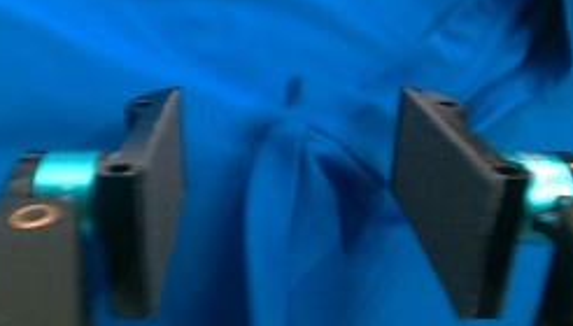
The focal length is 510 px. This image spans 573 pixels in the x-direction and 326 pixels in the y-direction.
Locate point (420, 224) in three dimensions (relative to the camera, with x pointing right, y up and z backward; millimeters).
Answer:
(27, -12, -105)

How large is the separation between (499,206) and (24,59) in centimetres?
11.8

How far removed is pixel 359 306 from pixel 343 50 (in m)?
0.094

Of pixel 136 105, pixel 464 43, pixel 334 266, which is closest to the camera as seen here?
pixel 136 105

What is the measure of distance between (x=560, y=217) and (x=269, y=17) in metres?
0.127

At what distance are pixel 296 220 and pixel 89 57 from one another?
0.240 ft

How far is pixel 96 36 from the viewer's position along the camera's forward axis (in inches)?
5.81

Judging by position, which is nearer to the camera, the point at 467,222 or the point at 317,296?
the point at 467,222

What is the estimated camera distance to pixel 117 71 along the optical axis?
14.2cm

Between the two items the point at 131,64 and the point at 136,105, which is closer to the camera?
the point at 136,105

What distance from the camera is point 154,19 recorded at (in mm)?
160

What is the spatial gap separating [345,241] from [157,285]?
2.69 inches

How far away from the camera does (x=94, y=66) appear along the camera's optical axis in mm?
138

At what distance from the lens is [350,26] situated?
19.1 cm

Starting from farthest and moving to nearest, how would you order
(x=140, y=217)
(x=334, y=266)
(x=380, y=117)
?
(x=380, y=117) > (x=334, y=266) > (x=140, y=217)

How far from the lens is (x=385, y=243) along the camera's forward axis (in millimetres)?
151

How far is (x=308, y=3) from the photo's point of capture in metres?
0.187

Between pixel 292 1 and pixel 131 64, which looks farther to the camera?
pixel 292 1

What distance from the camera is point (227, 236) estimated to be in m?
0.129

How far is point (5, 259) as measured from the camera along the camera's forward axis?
6.2 centimetres

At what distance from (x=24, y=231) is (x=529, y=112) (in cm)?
19.3

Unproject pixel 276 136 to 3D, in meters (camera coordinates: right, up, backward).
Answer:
(-0.003, 0.008, -0.152)

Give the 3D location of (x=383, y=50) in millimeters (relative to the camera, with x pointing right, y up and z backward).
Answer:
(36, 43, -192)
